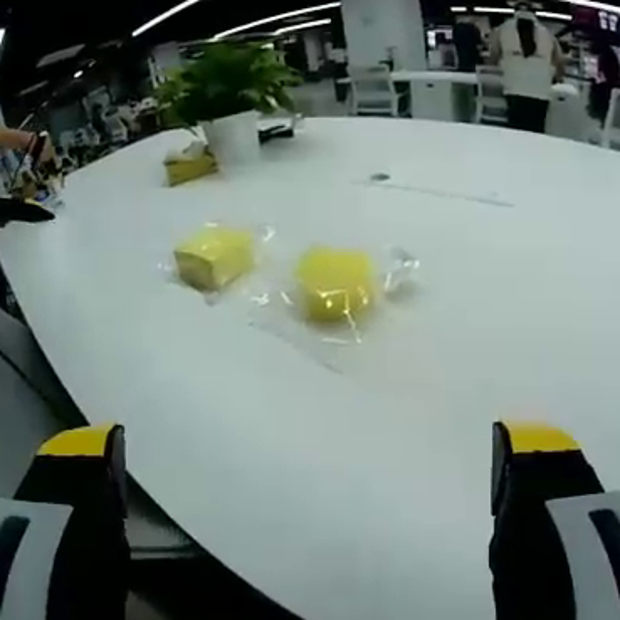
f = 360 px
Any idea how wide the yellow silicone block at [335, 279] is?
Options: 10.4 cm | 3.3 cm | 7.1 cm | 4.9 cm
7.1 cm
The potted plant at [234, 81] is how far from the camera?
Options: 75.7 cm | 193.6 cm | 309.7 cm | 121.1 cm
75.7 cm
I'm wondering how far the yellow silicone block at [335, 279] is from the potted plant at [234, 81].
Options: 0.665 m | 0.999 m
0.665 m
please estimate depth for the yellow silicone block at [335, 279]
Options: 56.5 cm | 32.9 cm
32.9 cm
